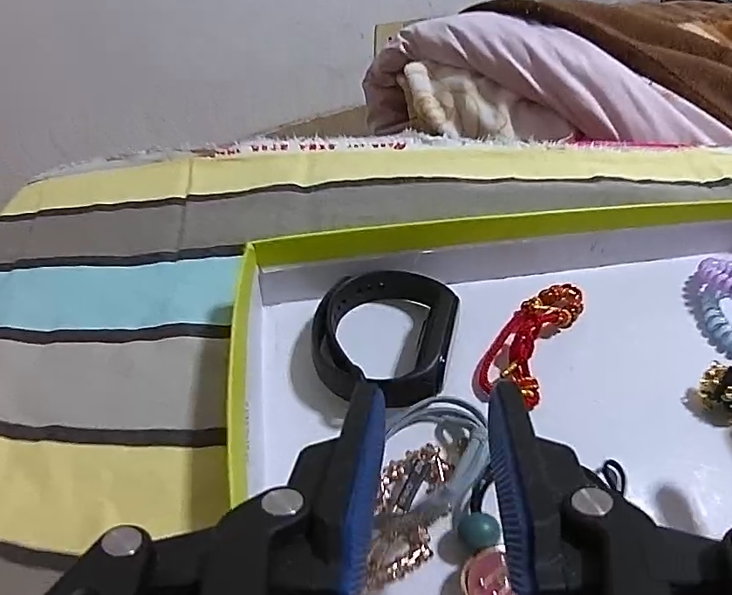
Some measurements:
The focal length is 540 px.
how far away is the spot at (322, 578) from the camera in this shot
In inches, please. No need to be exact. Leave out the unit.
3
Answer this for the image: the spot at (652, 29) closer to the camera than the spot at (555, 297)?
No.
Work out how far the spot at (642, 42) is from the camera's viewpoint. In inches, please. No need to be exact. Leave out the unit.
21
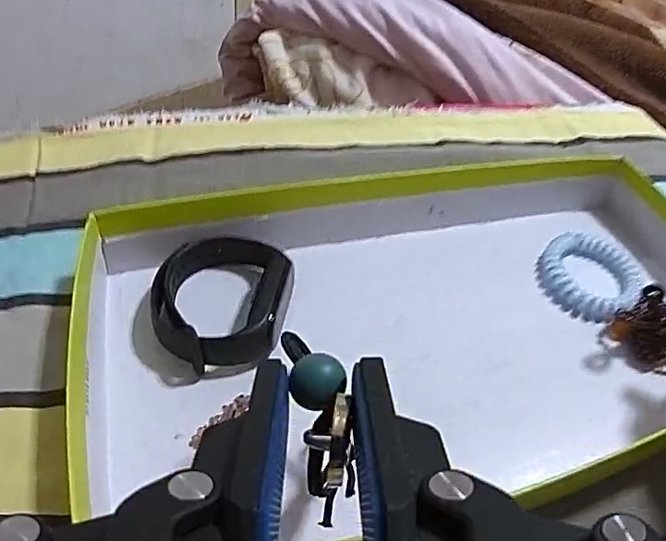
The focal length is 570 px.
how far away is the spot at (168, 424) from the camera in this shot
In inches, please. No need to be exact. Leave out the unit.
7
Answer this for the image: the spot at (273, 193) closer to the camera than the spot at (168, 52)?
Yes.
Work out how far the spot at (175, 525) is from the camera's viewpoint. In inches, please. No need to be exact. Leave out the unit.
3
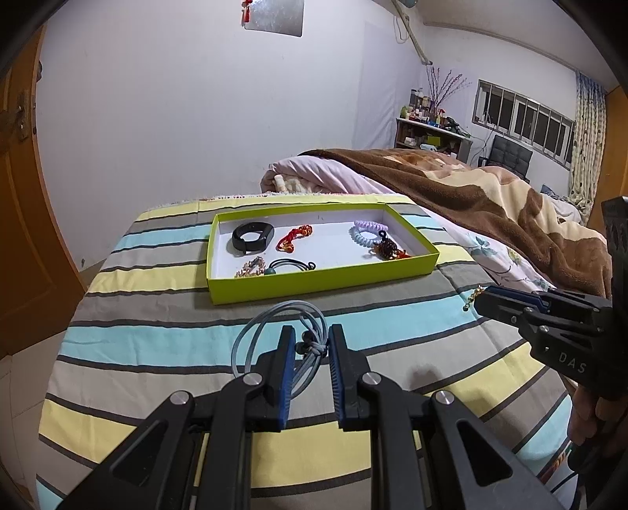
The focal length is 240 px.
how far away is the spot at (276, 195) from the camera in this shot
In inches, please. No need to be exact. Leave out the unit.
18
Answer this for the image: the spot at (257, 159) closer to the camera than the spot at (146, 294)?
No.
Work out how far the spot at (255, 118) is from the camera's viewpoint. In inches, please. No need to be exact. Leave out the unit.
46
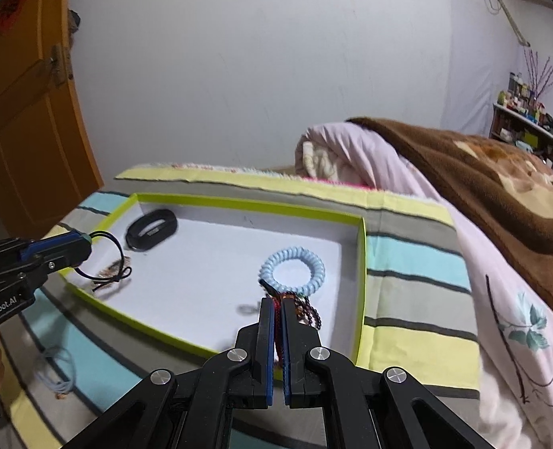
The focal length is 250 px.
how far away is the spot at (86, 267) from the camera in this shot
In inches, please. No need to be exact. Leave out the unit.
8
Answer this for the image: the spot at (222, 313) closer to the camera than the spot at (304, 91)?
Yes.
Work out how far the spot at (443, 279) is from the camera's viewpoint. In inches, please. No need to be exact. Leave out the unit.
7
